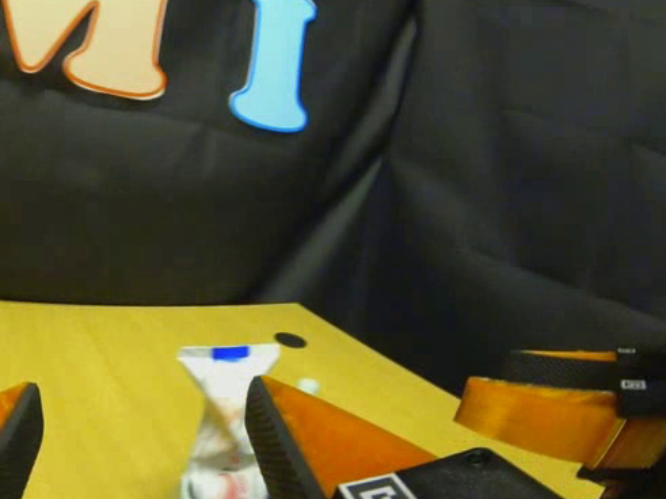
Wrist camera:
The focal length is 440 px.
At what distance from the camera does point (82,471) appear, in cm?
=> Roughly 25.7 centimetres.
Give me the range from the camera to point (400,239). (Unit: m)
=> Maybe 0.896 metres.
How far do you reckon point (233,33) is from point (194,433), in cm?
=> Approximately 56.7 centimetres.
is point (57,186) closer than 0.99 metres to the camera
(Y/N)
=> Y
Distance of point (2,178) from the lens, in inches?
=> Looks like 14.8 inches.
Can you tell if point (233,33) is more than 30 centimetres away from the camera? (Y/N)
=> Y
